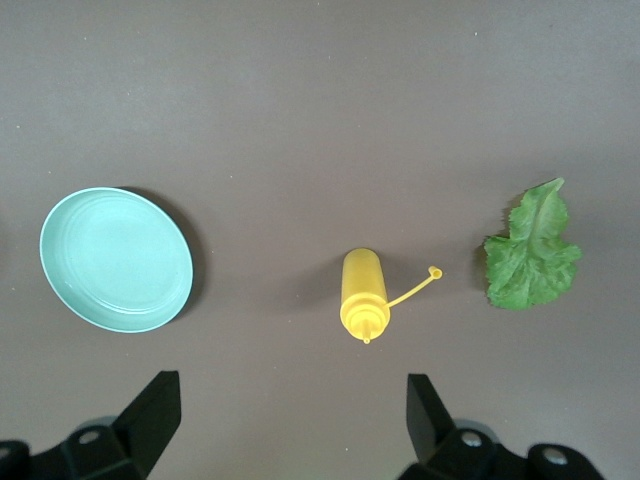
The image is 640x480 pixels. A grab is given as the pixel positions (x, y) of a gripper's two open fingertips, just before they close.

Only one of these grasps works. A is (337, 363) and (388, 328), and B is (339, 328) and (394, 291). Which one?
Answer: B

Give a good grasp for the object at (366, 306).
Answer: [[330, 310], [399, 304]]

